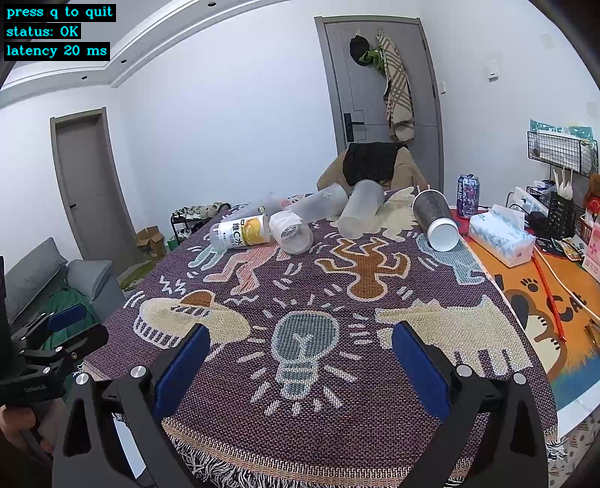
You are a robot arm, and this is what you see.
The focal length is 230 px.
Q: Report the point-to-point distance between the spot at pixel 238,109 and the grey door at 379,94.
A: Close to 1.149 m.
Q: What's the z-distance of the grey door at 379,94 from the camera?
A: Close to 1.362 m.
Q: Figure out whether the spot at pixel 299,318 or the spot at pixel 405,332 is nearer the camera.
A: Pretty sure it's the spot at pixel 405,332.
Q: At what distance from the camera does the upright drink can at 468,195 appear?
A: Roughly 0.453 m from the viewpoint.
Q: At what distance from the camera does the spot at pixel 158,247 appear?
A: The spot at pixel 158,247 sits about 2.360 m away.
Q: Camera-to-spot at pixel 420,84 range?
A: 1.227 m from the camera.
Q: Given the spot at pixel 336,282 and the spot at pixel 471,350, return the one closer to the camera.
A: Should be the spot at pixel 471,350.
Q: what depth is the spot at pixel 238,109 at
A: The camera is 1.606 m from the spot at pixel 238,109.
